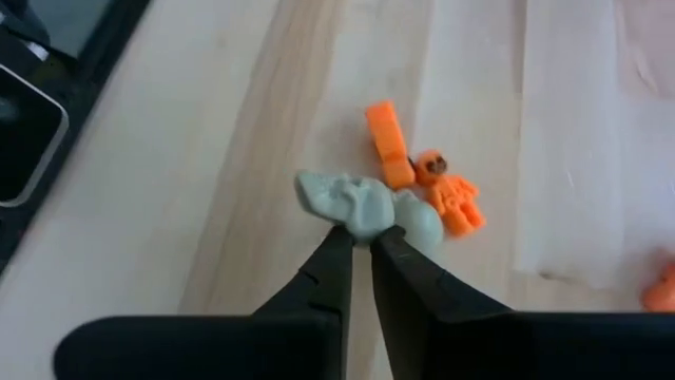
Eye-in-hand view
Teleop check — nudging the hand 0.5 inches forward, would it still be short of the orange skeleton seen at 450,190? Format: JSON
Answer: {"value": true}
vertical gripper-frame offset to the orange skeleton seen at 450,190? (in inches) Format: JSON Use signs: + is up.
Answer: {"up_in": 0.4}
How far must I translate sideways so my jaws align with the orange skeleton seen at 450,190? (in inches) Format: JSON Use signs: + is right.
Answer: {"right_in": 1.3}
